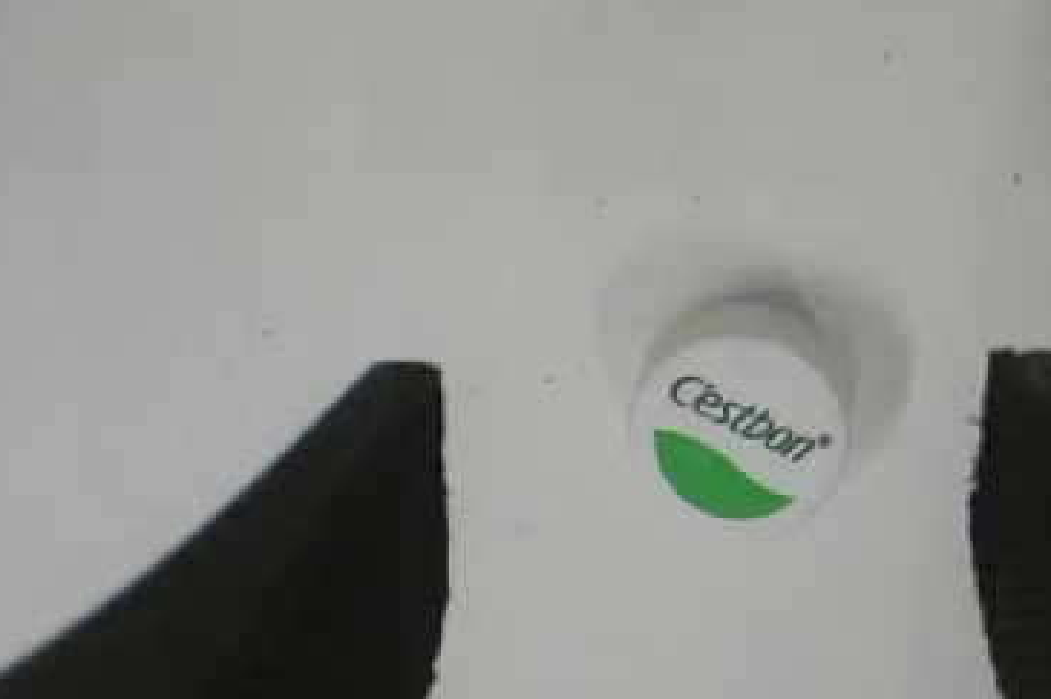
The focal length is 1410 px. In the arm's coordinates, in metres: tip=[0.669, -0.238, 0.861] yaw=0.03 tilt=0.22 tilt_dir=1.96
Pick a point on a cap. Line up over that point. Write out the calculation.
Cap: at (741, 438)
Going straight down, the gripper lands at: (734, 333)
Gap right in the picture ≈ 0.002 m
Gap up in the picture ≈ -0.012 m
Picture right, in the arm's axes = (cos(yaw), sin(yaw)) = (cos(0.03), sin(0.03)) = (1.000, 0.030)
Picture up, in the arm's axes = (-sin(yaw), cos(yaw)) = (-0.030, 1.000)
Move = gap right × picture right + gap up × picture up = 0.002 × (1.000, 0.030) + (-0.012) × (-0.030, 1.000) = (0.002, -0.012) m
New position = tip + move = (0.669, -0.238) + (0.002, -0.012) = (0.671, -0.250) m
Distance to move = √(0.002² + (-0.012)²) = 0.012 m
Lined up to begin with (within 0.02 m)? 0.012 < 0.02, so yes
